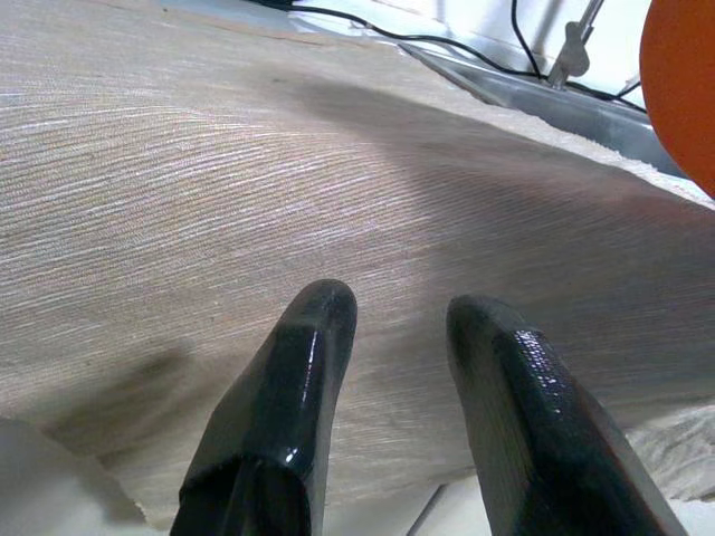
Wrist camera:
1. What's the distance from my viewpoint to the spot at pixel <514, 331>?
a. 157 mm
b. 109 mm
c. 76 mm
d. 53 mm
c
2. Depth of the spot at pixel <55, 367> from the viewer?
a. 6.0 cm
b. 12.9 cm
b
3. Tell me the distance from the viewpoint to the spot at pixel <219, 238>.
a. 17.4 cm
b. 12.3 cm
b
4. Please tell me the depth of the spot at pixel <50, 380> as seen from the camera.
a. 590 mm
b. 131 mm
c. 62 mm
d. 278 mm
b
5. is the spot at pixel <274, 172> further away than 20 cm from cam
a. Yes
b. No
b
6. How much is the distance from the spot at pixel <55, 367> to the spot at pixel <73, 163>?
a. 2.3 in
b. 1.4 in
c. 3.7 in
a
